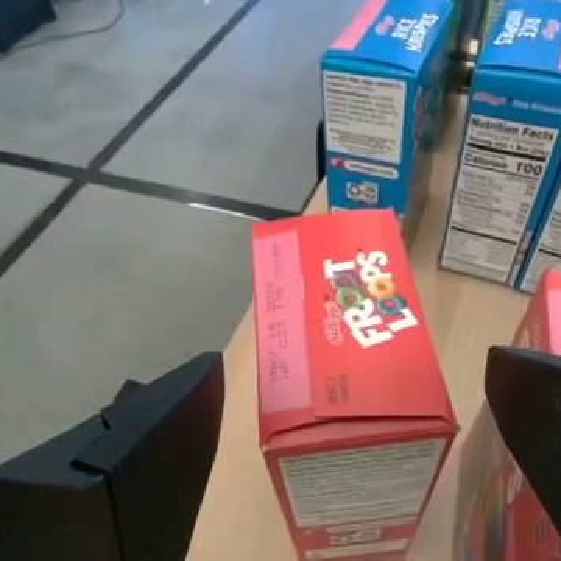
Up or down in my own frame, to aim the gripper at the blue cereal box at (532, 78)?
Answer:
up
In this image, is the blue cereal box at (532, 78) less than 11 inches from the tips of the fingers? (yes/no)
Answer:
yes
